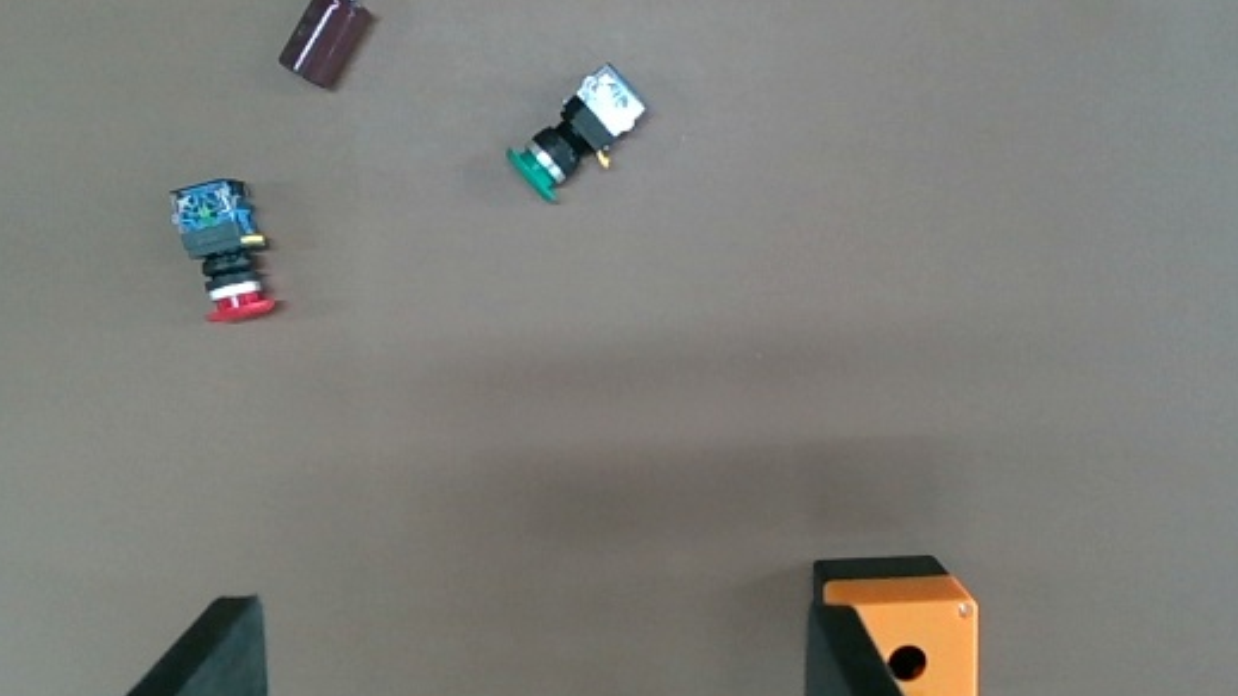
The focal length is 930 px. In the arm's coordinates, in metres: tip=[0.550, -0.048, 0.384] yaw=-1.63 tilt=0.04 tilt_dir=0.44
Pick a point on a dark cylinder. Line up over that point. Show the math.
Dark cylinder: at (327, 36)
Where the gripper would land: (593, 335)
Gap right in the image ≈ -0.144 m
Gap up in the image ≈ 0.172 m
Image right, in the arm's axes = (cos(yaw), sin(yaw)) = (cos(-1.63), sin(-1.63)) = (-0.059, -0.998)
Image up, in the arm's axes = (-sin(yaw), cos(yaw)) = (0.998, -0.059)
Move = gap right × image right + gap up × image up = -0.144 × (-0.059, -0.998) + 0.172 × (0.998, -0.059) = (0.180, 0.134) m
Target = tip + move = (0.550, -0.048) + (0.180, 0.134) = (0.730, 0.086) m
Distance to move = √(0.180² + 0.134²) = 0.224 m
Lined up to begin with (within 0.02 m)? 0.224 ≥ 0.02, so no
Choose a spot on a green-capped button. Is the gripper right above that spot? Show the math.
Green-capped button: at (578, 137)
Where the gripper would land: (593, 335)
Gap right in the image ≈ -0.006 m
Gap up in the image ≈ 0.115 m
Image right, in the arm's axes = (cos(yaw), sin(yaw)) = (cos(-1.63), sin(-1.63)) = (-0.059, -0.998)
Image up, in the arm's axes = (-sin(yaw), cos(yaw)) = (0.998, -0.059)
Move = gap right × image right + gap up × image up = -0.006 × (-0.059, -0.998) + 0.115 × (0.998, -0.059) = (0.115, -0.001) m
Target = tip + move = (0.550, -0.048) + (0.115, -0.001) = (0.665, -0.049) m
Distance to move = √(0.115² + (-0.001)²) = 0.115 m
Lined up (within 0.02 m)? 0.115 ≥ 0.02, so no
